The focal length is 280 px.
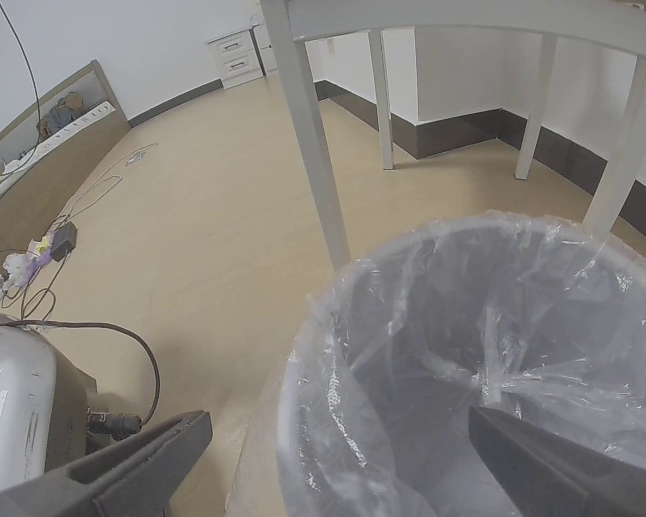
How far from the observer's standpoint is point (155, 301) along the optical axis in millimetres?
546

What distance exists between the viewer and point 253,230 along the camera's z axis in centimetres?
63.6

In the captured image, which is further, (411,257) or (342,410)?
(411,257)

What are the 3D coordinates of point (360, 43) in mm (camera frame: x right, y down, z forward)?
(108, -655, 736)

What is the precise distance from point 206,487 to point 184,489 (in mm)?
35

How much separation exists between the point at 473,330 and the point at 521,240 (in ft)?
0.23

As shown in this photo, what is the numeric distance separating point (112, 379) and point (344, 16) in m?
0.63

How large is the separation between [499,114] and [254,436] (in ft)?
3.07

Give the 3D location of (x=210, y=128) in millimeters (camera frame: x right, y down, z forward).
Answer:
(-608, -707, 1401)

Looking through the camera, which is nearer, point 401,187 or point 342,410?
point 342,410

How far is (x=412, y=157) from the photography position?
2.343 feet

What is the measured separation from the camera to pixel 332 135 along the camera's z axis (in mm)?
925

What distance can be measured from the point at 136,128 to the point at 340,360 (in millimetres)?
3096

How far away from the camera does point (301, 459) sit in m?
0.10

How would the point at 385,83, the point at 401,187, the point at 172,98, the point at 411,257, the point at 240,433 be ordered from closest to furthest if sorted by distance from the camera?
the point at 411,257 → the point at 240,433 → the point at 385,83 → the point at 401,187 → the point at 172,98

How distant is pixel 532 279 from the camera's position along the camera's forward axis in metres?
0.15

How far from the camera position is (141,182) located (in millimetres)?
1093

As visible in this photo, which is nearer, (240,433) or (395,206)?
(240,433)

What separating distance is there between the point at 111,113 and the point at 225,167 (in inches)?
87.84

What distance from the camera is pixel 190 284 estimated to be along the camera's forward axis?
1.823 ft

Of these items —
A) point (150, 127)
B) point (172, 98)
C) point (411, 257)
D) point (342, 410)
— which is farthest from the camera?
point (172, 98)

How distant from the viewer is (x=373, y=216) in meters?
0.58

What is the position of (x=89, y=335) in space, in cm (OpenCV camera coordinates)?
(-53.2, 16.5, 51.7)
